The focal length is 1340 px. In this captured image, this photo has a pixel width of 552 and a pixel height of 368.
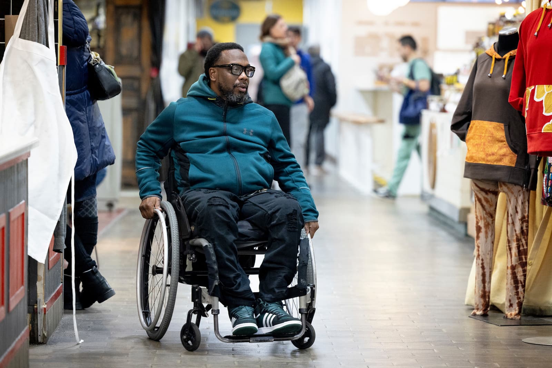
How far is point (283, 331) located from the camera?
5103 mm

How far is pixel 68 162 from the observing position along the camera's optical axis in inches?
208

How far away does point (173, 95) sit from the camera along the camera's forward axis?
17751mm

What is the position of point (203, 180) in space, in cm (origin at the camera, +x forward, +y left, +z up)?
(549, 30, 1)

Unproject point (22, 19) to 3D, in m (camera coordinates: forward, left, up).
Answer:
(5.17, 0.98, 0.63)

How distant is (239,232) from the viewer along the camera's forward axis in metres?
5.28

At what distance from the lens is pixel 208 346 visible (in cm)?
547

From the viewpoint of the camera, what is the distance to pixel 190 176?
18.1 ft

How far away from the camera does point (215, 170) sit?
18.0 ft

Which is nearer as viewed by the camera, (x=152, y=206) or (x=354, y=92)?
(x=152, y=206)

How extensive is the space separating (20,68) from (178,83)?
14.9 meters

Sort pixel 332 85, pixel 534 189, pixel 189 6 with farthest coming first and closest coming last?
pixel 189 6, pixel 332 85, pixel 534 189

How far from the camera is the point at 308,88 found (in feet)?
41.9

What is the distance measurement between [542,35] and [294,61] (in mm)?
6734

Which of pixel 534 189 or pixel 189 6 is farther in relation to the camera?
pixel 189 6

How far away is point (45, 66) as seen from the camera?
17.0ft

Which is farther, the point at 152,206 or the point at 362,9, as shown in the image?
the point at 362,9

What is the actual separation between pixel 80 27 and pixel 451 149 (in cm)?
566

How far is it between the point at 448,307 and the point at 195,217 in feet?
6.72

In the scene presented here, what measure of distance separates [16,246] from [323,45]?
73.1ft

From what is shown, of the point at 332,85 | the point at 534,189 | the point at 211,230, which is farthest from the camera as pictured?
the point at 332,85

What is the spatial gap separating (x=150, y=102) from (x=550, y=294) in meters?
8.00

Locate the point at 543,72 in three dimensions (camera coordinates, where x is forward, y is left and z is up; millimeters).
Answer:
(5593, -1113, 464)
